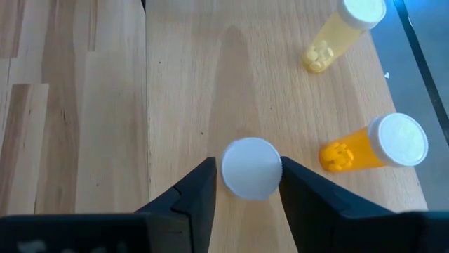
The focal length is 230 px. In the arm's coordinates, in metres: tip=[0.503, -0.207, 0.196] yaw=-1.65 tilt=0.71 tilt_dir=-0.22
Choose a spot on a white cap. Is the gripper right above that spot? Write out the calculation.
White cap: pixel (251, 164)
Going straight down, the gripper lands at: (250, 165)
Error right in the picture ≈ -0.003 m
Error up in the picture ≈ -0.002 m
Picture right, in the arm's axes = (cos(yaw), sin(yaw)) = (cos(-1.65), sin(-1.65)) = (-0.079, -0.997)
Picture up, in the arm's axes = (-sin(yaw), cos(yaw)) = (0.997, -0.079)
Move = error right × picture right + error up × picture up = -0.003 × (-0.079, -0.997) + (-0.002) × (0.997, -0.079) = (-0.002, 0.003) m
Target = tip + move = (0.503, -0.207) + (-0.002, 0.003) = (0.501, -0.204) m
Length of the move = √((-0.002)² + 0.003²) = 0.004 m
Lined up (within 0.02 m)? 0.004 < 0.02, so yes
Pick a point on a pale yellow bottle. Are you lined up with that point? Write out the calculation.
Pale yellow bottle: pixel (358, 15)
Going straight down, the gripper lands at: (250, 165)
Error right in the picture ≈ 0.062 m
Error up in the picture ≈ 0.084 m
Picture right, in the arm's axes = (cos(yaw), sin(yaw)) = (cos(-1.65), sin(-1.65)) = (-0.079, -0.997)
Picture up, in the arm's axes = (-sin(yaw), cos(yaw)) = (0.997, -0.079)
Move = error right × picture right + error up × picture up = 0.062 × (-0.079, -0.997) + 0.084 × (0.997, -0.079) = (0.079, -0.068) m
Target = tip + move = (0.503, -0.207) + (0.079, -0.068) = (0.582, -0.275) m
Length of the move = √(0.079² + (-0.068)²) = 0.104 m
Lined up (within 0.02 m)? 0.104 ≥ 0.02, so no
